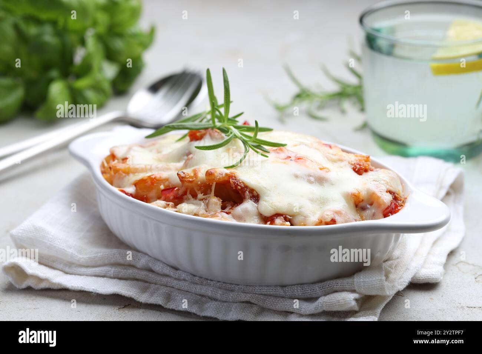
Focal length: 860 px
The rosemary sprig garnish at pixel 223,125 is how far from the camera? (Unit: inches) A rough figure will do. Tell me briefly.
About 20 in from the camera.

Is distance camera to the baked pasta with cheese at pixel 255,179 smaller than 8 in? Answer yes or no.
no

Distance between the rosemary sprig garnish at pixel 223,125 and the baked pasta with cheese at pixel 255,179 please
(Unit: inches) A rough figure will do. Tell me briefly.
Best guess: 2 in.

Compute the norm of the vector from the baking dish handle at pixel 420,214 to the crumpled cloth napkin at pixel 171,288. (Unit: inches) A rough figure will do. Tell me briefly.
About 5 in, straight-line.

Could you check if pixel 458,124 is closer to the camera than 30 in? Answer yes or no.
yes

